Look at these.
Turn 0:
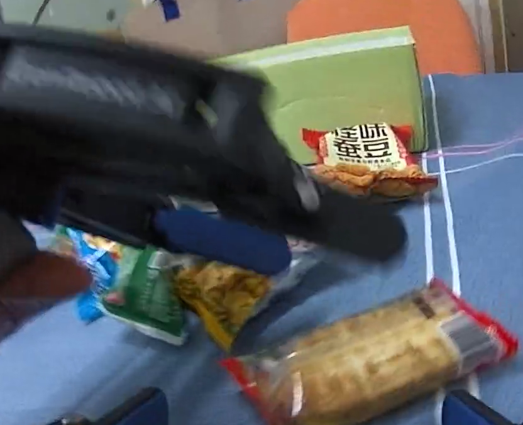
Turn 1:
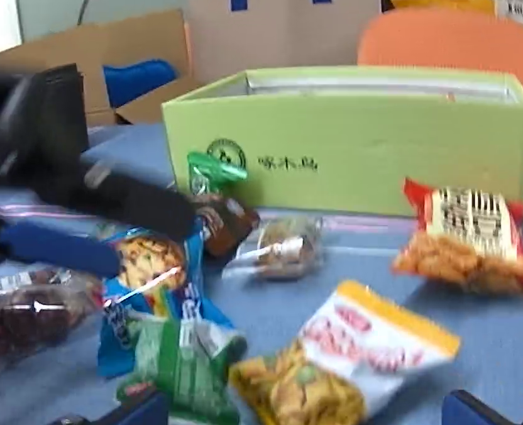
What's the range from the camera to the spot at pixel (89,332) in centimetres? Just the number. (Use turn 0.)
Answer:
25.8
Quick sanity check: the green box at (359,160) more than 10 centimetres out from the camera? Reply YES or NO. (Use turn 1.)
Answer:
YES
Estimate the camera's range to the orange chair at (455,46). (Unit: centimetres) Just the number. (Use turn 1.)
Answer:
73.7
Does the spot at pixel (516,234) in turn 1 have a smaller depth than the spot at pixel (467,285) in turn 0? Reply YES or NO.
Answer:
NO
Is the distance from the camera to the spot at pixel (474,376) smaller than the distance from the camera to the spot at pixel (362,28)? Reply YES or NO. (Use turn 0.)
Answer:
YES
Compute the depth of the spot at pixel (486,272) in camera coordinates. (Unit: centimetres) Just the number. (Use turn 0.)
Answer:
20.8
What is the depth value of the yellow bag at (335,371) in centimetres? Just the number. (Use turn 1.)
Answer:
14.4
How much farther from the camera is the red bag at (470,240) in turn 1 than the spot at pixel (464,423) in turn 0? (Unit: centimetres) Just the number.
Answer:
12.3
